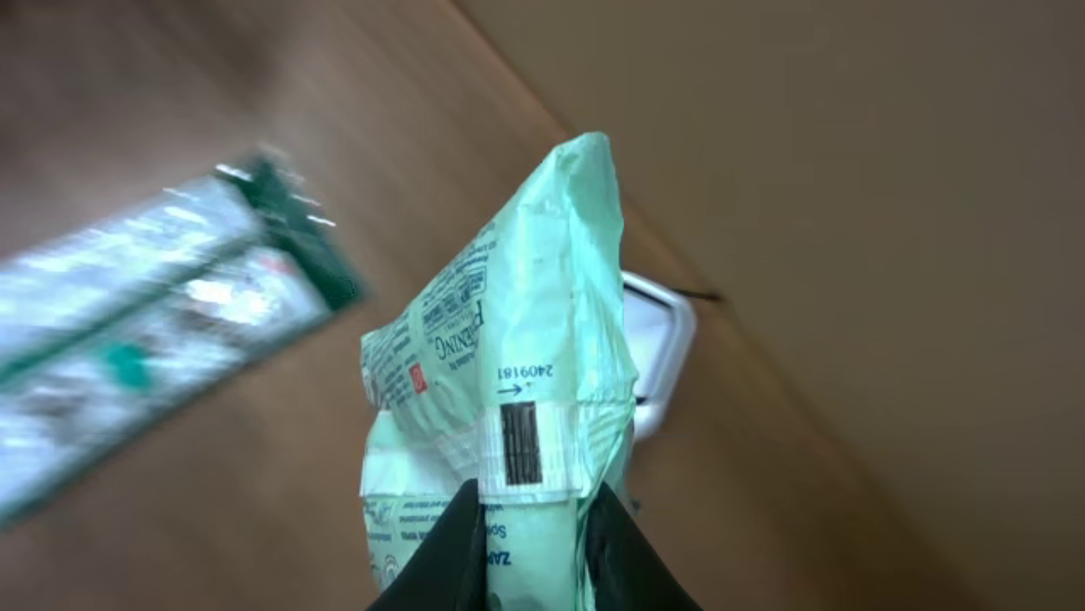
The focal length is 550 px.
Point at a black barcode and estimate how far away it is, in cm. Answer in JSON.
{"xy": [517, 413], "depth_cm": 7.7}
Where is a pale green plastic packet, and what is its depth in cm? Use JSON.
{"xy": [499, 372], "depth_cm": 7.8}
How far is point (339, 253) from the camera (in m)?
0.442
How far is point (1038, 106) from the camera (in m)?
0.301
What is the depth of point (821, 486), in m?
0.529
